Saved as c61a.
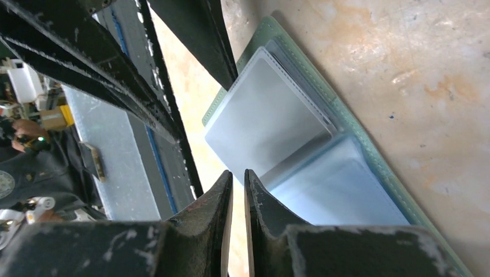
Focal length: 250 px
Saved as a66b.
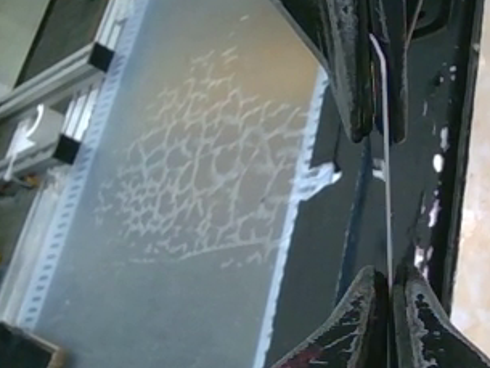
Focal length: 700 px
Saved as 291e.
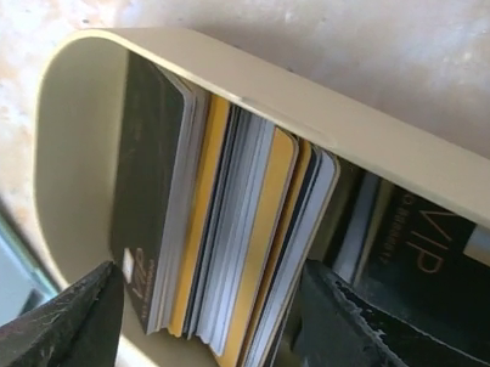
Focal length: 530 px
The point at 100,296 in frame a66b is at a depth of 638 mm.
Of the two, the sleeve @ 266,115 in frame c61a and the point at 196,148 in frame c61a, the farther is the point at 196,148 in frame c61a.
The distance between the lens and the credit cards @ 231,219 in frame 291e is 152 mm.
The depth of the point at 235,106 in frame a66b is 594 mm.
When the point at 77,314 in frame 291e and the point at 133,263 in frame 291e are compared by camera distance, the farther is the point at 133,263 in frame 291e.
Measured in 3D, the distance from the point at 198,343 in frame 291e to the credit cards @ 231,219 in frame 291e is 54 mm.
